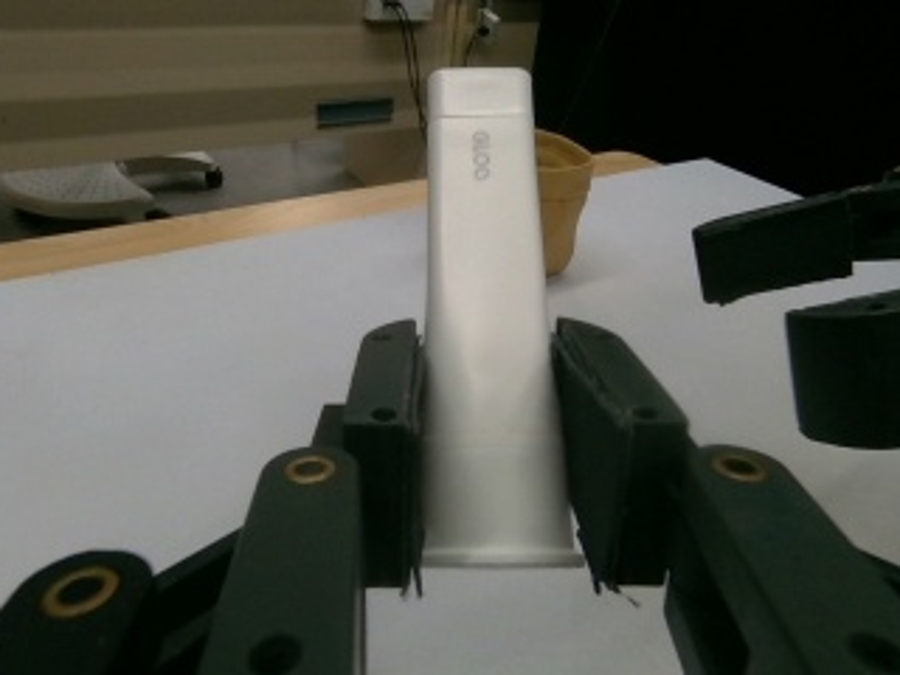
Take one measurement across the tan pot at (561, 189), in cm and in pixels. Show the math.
Actual span ≈ 8.0 cm
Edges: (563, 139), (563, 268)
Span in pixels = 268 − 139 = 129 px
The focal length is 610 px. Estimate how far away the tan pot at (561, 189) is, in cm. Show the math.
Distance = focal length × actual span ÷ span in pixels = 610 × 8.0 ÷ 129 = 37.8 cm
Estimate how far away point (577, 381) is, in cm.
7.8
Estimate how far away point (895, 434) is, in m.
0.097
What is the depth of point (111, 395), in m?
0.273
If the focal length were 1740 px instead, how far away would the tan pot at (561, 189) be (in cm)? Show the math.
Distance = focal length × actual span ÷ span in pixels = 1740 × 8.0 ÷ 129 = 107.9 cm
